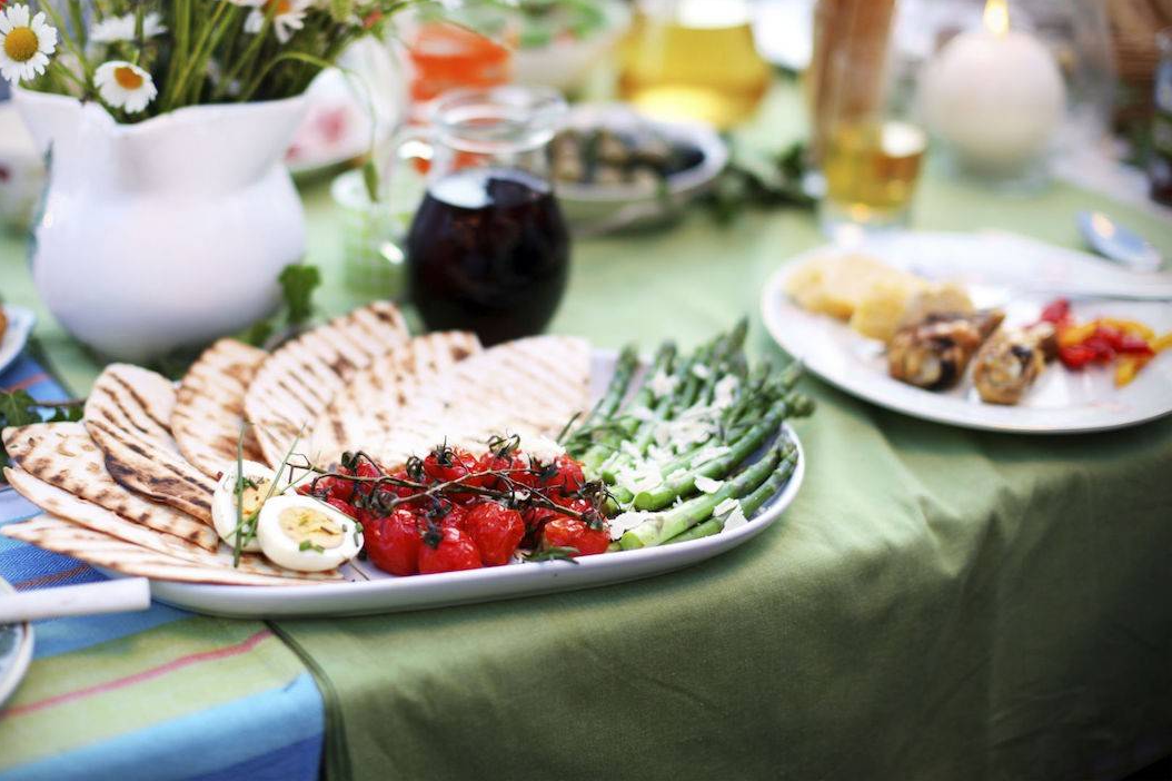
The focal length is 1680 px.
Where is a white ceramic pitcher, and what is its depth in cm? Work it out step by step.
Location: (164, 219)
Edges: (32, 254), (294, 185)
Size in pixels = sqrt((294 - 32)^2 + (254 - 185)^2) = 271 px
Real size ≈ 15.5 cm
Distance from the camera = focal length * real size / size in pixels = 1680 * 15.5 / 271 = 96.1 cm
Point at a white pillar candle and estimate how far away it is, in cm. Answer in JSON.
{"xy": [993, 94], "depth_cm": 125.2}
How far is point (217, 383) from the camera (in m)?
0.921
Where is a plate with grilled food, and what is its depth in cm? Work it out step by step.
Location: (414, 468)
Edges: (20, 488), (794, 448)
Size in pixels = sqrt((794 - 20)^2 + (488 - 448)^2) = 775 px
Real size ≈ 38.9 cm
Distance from the camera = focal length * real size / size in pixels = 1680 * 38.9 / 775 = 84.3 cm
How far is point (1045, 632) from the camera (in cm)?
93.9
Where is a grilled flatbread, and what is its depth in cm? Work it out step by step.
Location: (139, 555)
Edges: (0, 529), (337, 580)
Size in pixels = sqrt((337 - 0)^2 + (580 - 529)^2) = 341 px
Real size ≈ 15.6 cm
Distance from the camera = focal length * real size / size in pixels = 1680 * 15.6 / 341 = 76.9 cm
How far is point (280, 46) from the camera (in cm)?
95.6
